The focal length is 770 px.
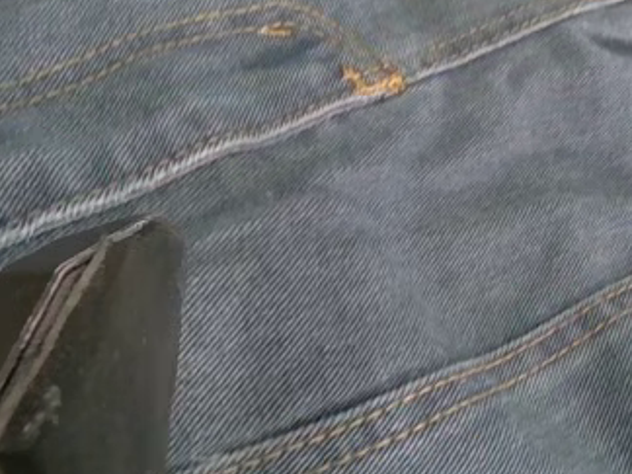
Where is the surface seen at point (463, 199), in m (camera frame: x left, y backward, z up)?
(-0.041, -0.208, 0.010)

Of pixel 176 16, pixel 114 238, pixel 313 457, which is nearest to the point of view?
pixel 114 238

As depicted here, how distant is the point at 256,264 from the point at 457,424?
0.196 feet

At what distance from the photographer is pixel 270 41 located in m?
0.222

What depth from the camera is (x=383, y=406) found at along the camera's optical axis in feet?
0.575

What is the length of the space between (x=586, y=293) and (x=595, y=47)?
4.15 inches

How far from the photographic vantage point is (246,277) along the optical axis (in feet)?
0.591

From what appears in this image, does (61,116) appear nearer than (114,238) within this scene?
No

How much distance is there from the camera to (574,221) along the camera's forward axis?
0.216 m

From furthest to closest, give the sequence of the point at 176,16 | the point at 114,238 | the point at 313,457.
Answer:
the point at 176,16 > the point at 313,457 > the point at 114,238

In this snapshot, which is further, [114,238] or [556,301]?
[556,301]

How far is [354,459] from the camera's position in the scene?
16.7 centimetres

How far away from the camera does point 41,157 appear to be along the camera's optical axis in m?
0.178

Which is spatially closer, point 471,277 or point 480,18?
point 471,277

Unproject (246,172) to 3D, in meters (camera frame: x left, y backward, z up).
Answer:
(0.017, -0.192, 0.016)

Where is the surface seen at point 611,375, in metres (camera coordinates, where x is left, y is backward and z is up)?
(-0.075, -0.191, -0.035)

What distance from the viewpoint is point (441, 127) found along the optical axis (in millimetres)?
219

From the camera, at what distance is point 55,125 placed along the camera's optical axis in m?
0.184

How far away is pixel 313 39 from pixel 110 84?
6.2cm

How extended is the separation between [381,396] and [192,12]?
12.0 centimetres

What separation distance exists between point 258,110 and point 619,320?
11.2 cm

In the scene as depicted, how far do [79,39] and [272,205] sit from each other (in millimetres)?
67

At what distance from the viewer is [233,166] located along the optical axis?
7.57 inches
